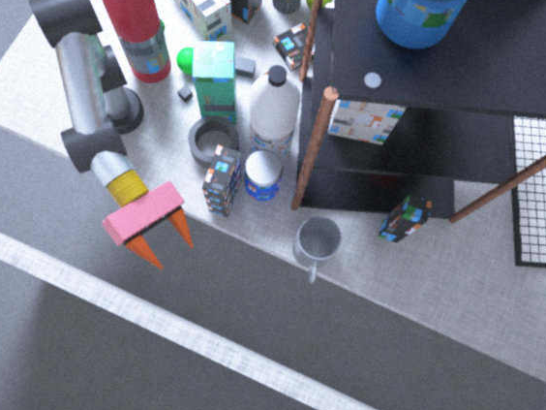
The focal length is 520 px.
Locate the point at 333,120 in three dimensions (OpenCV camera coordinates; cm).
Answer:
(9.3, -12.9, 79.6)

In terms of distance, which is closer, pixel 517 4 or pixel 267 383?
pixel 267 383

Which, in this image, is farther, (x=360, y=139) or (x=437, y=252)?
(x=437, y=252)

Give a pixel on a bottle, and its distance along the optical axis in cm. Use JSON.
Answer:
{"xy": [273, 112], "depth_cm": 86.3}

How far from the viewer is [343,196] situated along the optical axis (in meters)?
1.07

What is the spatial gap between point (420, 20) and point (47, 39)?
540 mm

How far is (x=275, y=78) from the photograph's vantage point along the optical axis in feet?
2.65

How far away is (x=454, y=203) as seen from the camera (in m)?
1.08

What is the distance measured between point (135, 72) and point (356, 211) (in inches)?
21.67

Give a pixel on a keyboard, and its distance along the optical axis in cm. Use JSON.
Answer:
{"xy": [541, 197], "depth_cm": 109.0}

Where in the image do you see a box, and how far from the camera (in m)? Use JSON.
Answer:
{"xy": [292, 46], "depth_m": 1.144}

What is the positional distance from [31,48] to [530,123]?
43.36 inches

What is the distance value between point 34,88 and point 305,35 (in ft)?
1.93

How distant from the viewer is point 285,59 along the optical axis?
1.15m

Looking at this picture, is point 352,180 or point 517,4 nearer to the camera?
point 517,4

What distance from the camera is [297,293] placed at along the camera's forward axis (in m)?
1.82

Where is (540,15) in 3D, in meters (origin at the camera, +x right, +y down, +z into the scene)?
(0.334, -0.235, 0.636)

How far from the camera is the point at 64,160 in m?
1.91

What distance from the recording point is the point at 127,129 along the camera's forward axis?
1.08 metres

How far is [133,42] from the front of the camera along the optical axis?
986 millimetres
